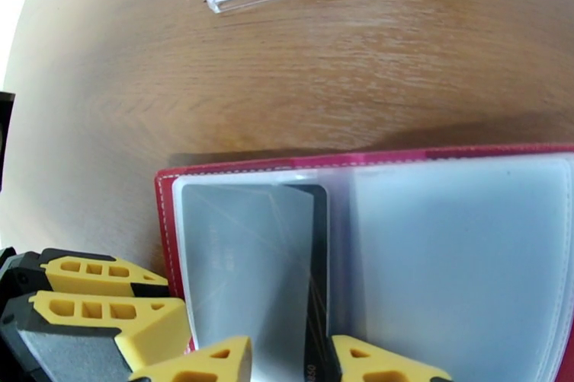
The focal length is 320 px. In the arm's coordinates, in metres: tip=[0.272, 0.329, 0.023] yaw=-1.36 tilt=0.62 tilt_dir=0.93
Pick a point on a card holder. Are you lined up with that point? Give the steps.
Card holder: pixel (381, 157)
Going straight down, the gripper lands at: (309, 337)
Offset right in the image ~ 0.019 m
Offset up in the image ~ 0.054 m
Image right, in the arm's axes = (cos(yaw), sin(yaw)) = (cos(-1.36), sin(-1.36)) = (0.209, -0.978)
Image up, in the arm's axes = (-sin(yaw), cos(yaw)) = (0.978, 0.209)
Move = offset right * image right + offset up * image up = 0.019 * (0.209, -0.978) + 0.054 * (0.978, 0.209) = (0.057, -0.007) m
New position = tip + move = (0.272, 0.329) + (0.057, -0.007) = (0.329, 0.322) m
Distance to move = sqrt(0.057**2 + (-0.007)**2) = 0.057 m
Lined up (within 0.02 m)? 0.057 >= 0.02, so no
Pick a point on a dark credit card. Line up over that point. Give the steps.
Dark credit card: pixel (319, 271)
Going straight down, the gripper lands at: (309, 337)
Offset right in the image ~ 0.003 m
Offset up in the image ~ 0.023 m
Image right, in the arm's axes = (cos(yaw), sin(yaw)) = (cos(-1.36), sin(-1.36)) = (0.209, -0.978)
Image up, in the arm's axes = (-sin(yaw), cos(yaw)) = (0.978, 0.209)
Move = offset right * image right + offset up * image up = 0.003 * (0.209, -0.978) + 0.023 * (0.978, 0.209) = (0.023, 0.002) m
New position = tip + move = (0.272, 0.329) + (0.023, 0.002) = (0.295, 0.331) m
Distance to move = sqrt(0.023**2 + 0.002**2) = 0.023 m
Already lined up (within 0.02 m)? 0.023 >= 0.02, so no
